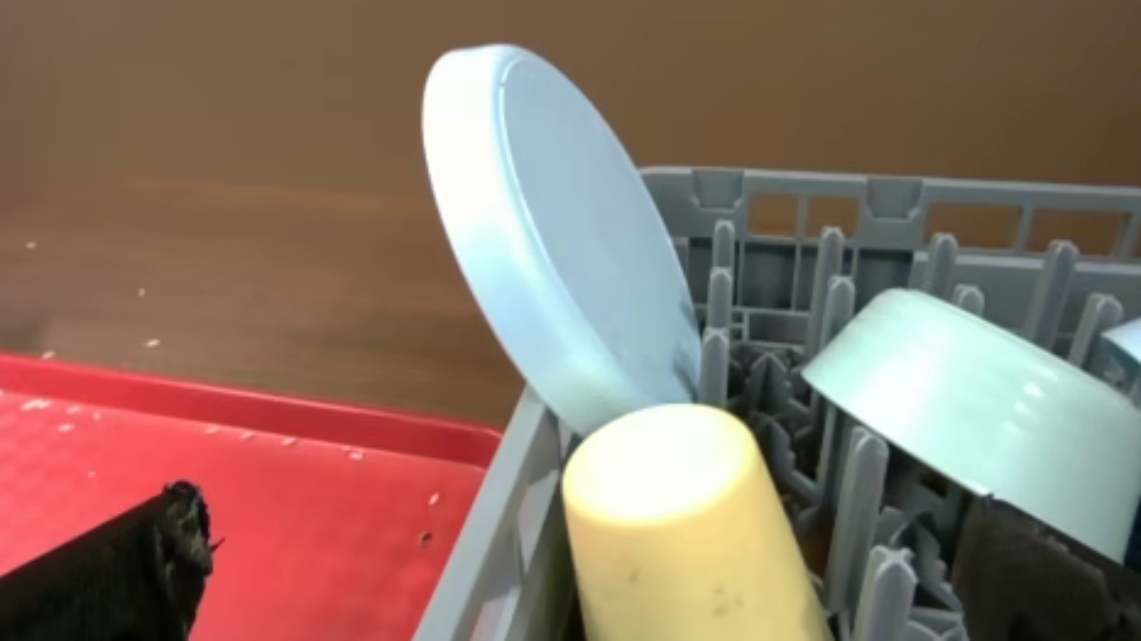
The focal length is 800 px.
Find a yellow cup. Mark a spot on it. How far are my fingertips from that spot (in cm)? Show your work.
Where the fingertips would meet: at (578, 535), depth ≈ 9.5 cm
Yellow cup: at (703, 617), depth ≈ 20.6 cm
Ahead = object depth - fingertip depth = 20.6 - 9.5 = 11.1 cm
Right of the fingertips ≈ 3.2 cm
Down from the fingertips ≈ 6.3 cm
Distance = √(ahead² + right² + down²) = √(11.1² + 3.2² + 6.3²) = 13.2 cm
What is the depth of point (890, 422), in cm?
25.0
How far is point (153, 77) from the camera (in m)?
0.72
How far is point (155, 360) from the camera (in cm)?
47.3
